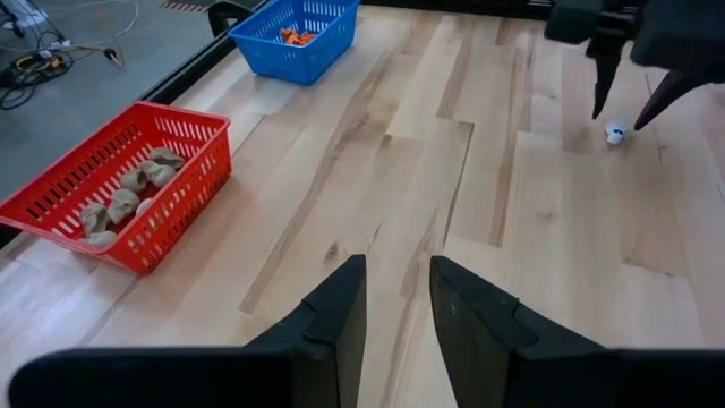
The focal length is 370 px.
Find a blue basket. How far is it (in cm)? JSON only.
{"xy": [290, 62], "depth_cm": 43.5}
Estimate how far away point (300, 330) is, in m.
0.063
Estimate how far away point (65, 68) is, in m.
2.265
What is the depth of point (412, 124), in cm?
39.8
